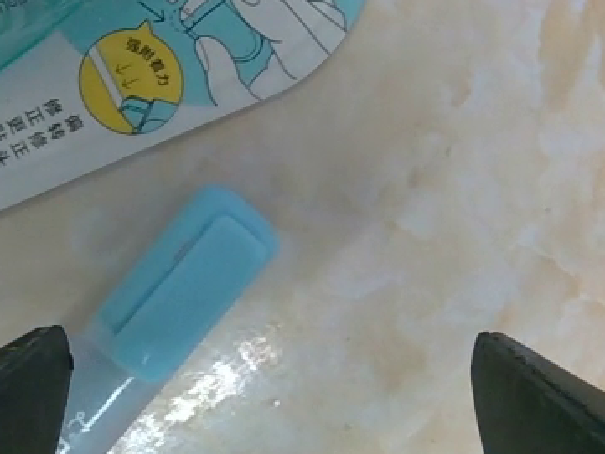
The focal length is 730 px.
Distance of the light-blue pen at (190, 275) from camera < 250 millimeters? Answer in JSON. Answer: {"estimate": true}
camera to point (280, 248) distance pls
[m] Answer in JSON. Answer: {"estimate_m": 0.179}
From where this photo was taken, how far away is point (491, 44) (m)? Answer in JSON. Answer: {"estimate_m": 0.186}
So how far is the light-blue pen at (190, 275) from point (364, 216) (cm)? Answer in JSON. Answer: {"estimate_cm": 4.9}
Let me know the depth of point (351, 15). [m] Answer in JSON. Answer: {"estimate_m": 0.170}
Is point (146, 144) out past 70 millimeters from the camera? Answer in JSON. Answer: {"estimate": true}
